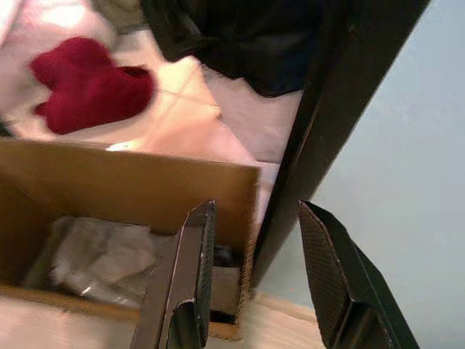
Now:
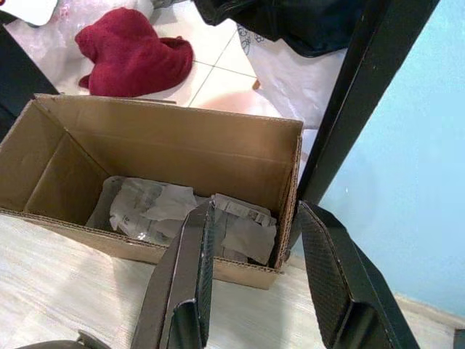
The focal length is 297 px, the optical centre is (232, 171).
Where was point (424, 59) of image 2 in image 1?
[374, 130]
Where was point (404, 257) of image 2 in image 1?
hidden
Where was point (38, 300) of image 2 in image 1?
out of view
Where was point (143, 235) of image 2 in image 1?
[95, 283]
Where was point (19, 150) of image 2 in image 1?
out of view
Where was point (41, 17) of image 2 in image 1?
out of view
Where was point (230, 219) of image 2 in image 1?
hidden
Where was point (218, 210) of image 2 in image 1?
hidden
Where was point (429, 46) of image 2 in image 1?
[377, 120]
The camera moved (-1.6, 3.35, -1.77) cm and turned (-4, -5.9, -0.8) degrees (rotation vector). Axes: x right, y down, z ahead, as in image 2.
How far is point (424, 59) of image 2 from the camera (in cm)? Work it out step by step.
Same point in image 1: (374, 130)
Lens distortion: small
Without the rotation = (374, 130) rotated by (4, 5.9, 0.8) degrees = (417, 108)
Disparity in y = 108 - 59 = 49 px
Pixels from centre = 108 - 171 = -63 px
Depth = (focal length * move down - pixels from centre * move ahead) / disparity = (297 * 3.35 - (-63) * (-1.77)) / 49 = (994.95 - 111.51) / 49 = 883.44 / 49 = 18.0 cm
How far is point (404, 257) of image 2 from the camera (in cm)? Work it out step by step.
Same point in image 1: hidden, so can't triangulate
Depth ≈ 46.5 cm
